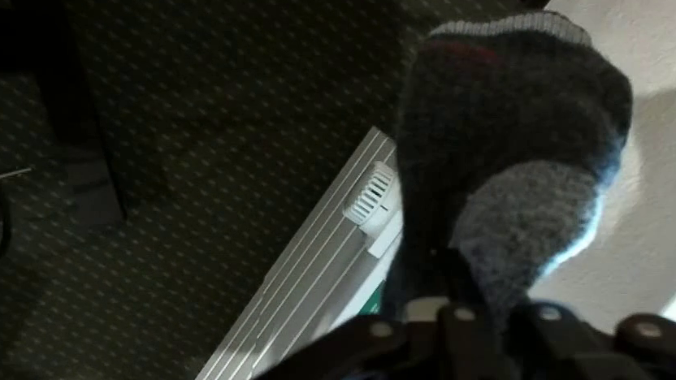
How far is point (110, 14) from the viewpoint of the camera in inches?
42.37

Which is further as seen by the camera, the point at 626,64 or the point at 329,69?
the point at 329,69

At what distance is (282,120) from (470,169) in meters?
0.989

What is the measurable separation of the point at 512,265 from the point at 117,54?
1074mm

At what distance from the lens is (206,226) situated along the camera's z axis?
1178mm

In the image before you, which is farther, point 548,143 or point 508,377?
point 548,143

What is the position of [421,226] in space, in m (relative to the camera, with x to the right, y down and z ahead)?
(0.024, 0.011, 0.173)

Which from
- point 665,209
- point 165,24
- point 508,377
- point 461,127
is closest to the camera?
point 508,377

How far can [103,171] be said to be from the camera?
1113 millimetres

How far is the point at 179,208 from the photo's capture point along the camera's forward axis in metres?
1.166

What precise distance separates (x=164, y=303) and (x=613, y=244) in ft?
3.089

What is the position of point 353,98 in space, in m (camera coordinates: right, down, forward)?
(0.031, -0.172, 1.138)

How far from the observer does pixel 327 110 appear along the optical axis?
1140mm

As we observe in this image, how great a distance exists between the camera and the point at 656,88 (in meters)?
0.579

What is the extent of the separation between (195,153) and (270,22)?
280 millimetres

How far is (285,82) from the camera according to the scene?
3.682 feet

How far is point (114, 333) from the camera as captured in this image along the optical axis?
1.221 metres
